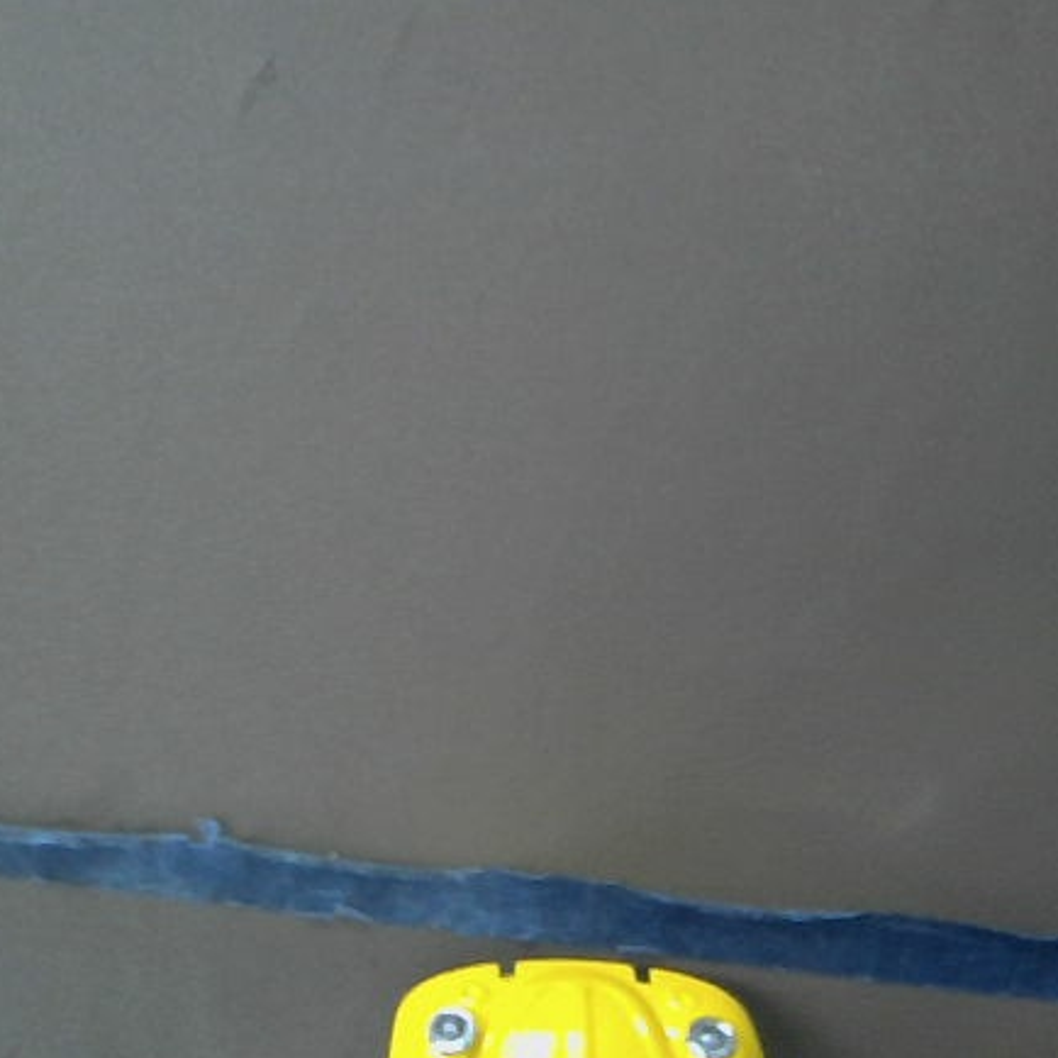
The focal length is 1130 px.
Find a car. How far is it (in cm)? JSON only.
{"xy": [547, 1039], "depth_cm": 13.7}
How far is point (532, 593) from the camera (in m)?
0.158
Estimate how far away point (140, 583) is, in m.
0.158
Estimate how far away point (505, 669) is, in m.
0.159
